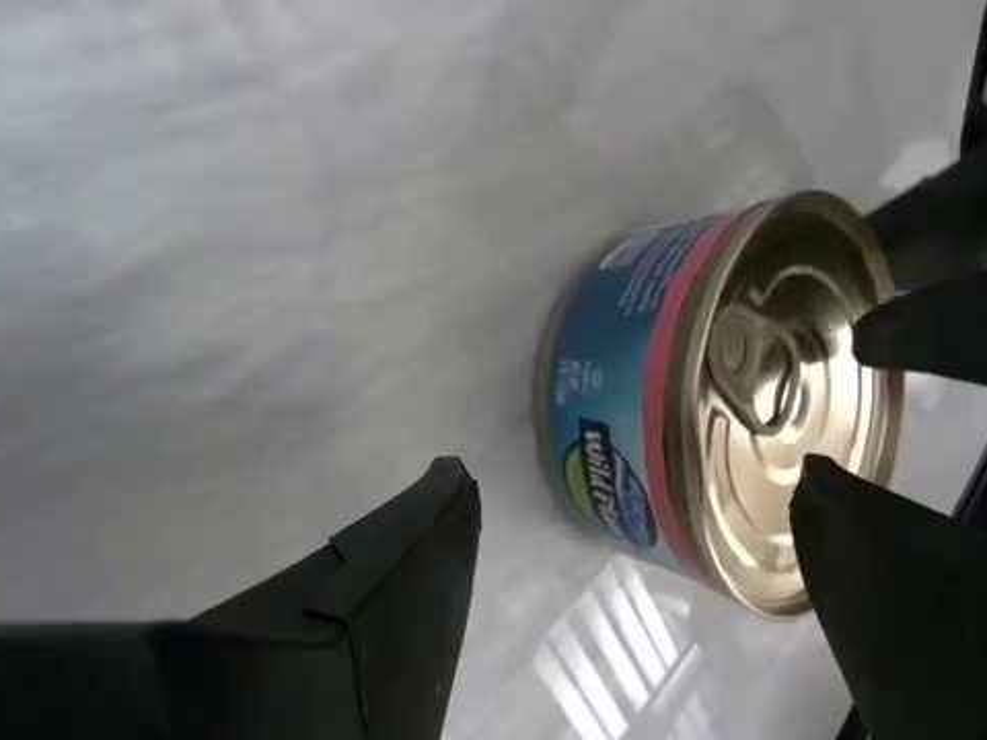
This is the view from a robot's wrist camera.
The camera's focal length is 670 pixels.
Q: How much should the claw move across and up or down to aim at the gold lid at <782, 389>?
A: 33mm right, 6mm up.
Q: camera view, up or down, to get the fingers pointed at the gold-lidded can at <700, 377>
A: Up.
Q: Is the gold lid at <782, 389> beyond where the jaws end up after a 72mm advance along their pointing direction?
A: No.
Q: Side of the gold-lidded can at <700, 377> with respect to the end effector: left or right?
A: Right.
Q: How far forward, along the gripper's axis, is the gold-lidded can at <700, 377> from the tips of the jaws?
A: 11mm.
